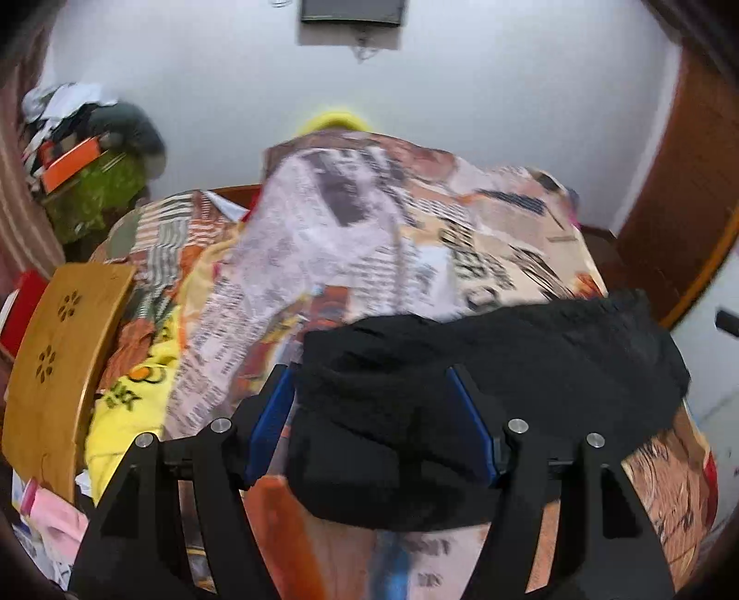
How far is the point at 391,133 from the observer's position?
1.13 metres

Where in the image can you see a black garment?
(485, 369)

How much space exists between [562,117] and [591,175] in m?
0.50

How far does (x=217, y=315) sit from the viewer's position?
344 millimetres

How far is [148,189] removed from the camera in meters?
1.09

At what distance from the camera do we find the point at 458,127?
43.75 inches

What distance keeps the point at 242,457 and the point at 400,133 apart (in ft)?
4.38

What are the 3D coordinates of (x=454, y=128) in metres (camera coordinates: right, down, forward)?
(0.393, -0.788, 1.116)

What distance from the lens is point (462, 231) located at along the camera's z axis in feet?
1.56

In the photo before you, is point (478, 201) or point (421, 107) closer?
point (478, 201)

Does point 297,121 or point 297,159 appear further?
point 297,121

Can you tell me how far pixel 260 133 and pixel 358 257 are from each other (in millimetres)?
1052

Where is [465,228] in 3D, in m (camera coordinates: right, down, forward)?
(0.171, -0.123, 0.483)

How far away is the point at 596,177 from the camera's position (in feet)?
4.21

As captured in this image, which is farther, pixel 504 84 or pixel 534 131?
pixel 534 131

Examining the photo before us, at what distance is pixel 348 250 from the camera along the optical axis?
38.3cm

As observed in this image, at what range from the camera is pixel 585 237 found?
64.24 inches

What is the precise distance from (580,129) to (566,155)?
0.20 meters
